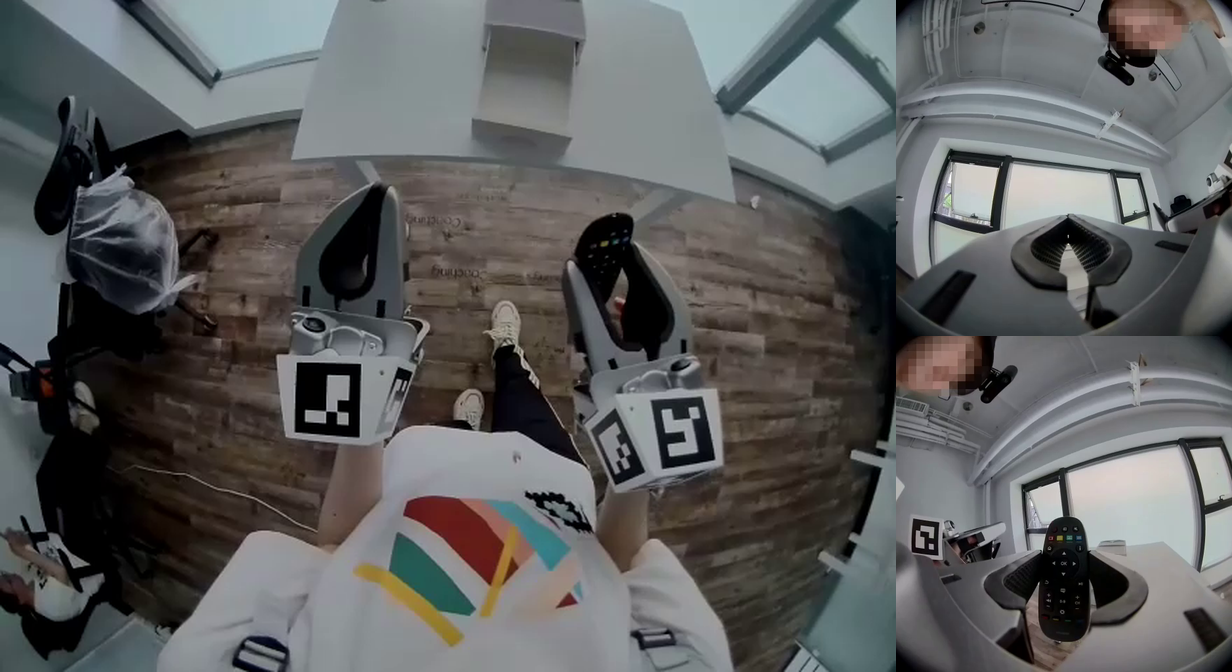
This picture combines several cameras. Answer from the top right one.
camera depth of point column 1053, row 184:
4.3 feet
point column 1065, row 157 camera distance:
4.1 feet
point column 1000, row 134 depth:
3.2 feet
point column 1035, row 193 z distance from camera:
3.9 feet
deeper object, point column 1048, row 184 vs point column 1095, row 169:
Point column 1095, row 169
